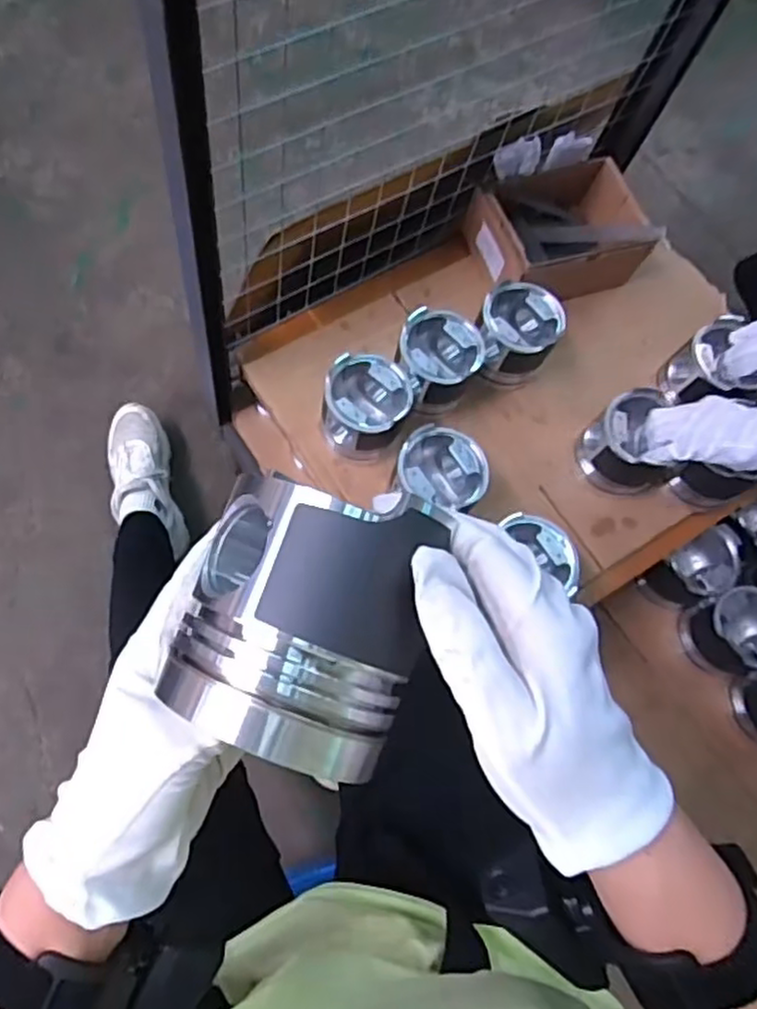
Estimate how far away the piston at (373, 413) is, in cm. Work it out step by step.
Endpoints: (367, 354), (367, 460)
Physical size ≈ 12.5 cm
Apparent size = 460 - 354 = 106 px
Focal length ≈ 700 px
Depth = focal length · physical size / apparent size = 700 · 12.5 / 106 = 82.5 cm
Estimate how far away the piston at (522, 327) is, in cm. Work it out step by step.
Endpoints: (518, 281), (518, 384)
Physical size ≈ 12.6 cm
Apparent size = 384 - 281 = 103 px
Depth = focal length · physical size / apparent size = 700 · 12.6 / 103 = 85.6 cm
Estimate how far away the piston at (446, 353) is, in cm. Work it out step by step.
Endpoints: (437, 309), (437, 414)
Physical size ≈ 12.7 cm
Apparent size = 414 - 309 = 105 px
Depth = focal length · physical size / apparent size = 700 · 12.7 / 105 = 84.7 cm
